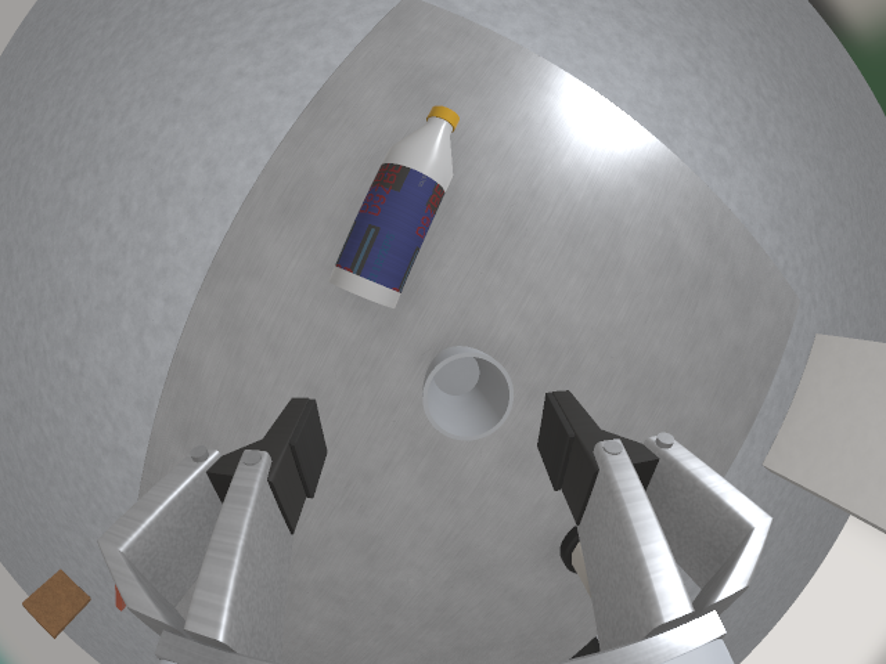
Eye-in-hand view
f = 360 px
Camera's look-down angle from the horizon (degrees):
84 degrees
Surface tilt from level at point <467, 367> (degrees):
0 degrees
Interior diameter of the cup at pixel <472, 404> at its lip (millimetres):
63 millimetres
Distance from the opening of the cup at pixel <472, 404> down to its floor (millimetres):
93 millimetres
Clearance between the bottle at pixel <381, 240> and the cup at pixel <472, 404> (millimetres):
57 millimetres
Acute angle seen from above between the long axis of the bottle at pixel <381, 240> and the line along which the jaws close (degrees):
66 degrees
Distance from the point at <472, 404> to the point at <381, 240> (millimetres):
170 millimetres
